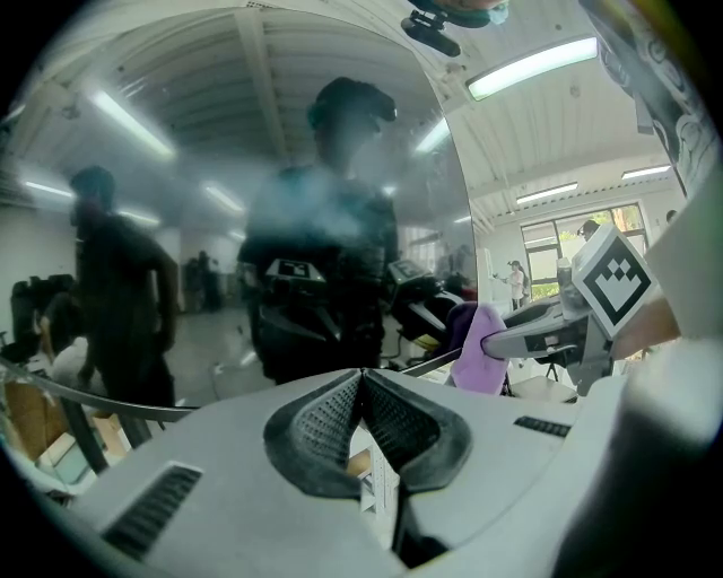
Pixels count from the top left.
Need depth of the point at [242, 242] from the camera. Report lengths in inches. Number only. 4.6
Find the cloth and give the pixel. [476, 347]
